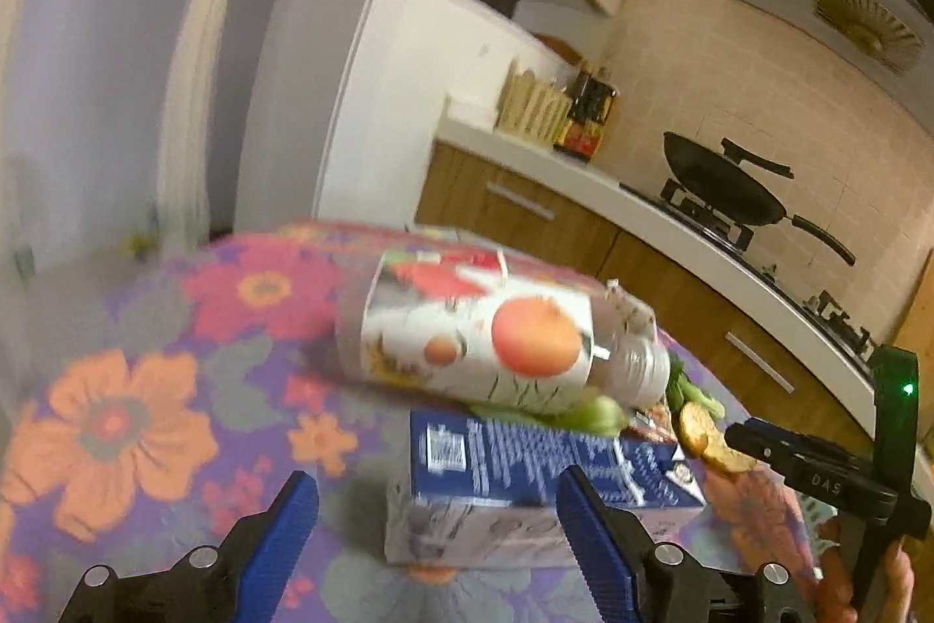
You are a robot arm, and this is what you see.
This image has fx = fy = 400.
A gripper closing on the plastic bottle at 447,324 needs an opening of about 2.6 inches.
